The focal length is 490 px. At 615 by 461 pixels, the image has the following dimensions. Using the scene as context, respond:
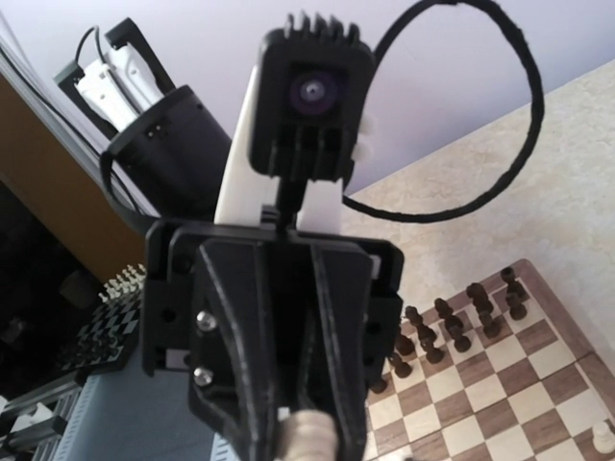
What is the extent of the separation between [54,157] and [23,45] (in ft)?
2.545

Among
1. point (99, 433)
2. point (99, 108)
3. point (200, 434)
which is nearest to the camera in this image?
point (99, 108)

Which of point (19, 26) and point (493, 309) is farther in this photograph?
point (19, 26)

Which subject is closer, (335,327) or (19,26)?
(335,327)

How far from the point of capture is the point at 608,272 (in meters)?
0.432

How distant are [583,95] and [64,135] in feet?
2.847

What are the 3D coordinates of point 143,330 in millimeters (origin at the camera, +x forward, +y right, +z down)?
(179, -60, 38)

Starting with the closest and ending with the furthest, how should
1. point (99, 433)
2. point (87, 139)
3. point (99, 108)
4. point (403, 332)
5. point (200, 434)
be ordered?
point (99, 108) < point (403, 332) < point (200, 434) < point (99, 433) < point (87, 139)

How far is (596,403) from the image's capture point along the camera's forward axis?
32.5 cm

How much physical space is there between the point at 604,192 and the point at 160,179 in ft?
1.638

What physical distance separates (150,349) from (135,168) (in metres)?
0.097

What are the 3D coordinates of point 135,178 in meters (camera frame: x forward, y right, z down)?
(0.241, -0.085, -0.027)

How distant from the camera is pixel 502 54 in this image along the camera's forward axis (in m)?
0.739

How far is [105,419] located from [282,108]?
74.8cm

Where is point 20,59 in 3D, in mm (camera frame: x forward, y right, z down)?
(755, -490, -299)

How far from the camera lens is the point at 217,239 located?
0.162 metres

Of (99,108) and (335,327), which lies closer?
(335,327)

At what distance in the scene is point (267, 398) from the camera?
114 mm

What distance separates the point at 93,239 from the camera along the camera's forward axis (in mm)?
1633

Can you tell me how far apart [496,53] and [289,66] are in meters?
0.716

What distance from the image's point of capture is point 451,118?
80.4 centimetres

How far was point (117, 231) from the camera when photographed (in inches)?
63.23

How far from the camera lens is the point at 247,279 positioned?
14.8 cm
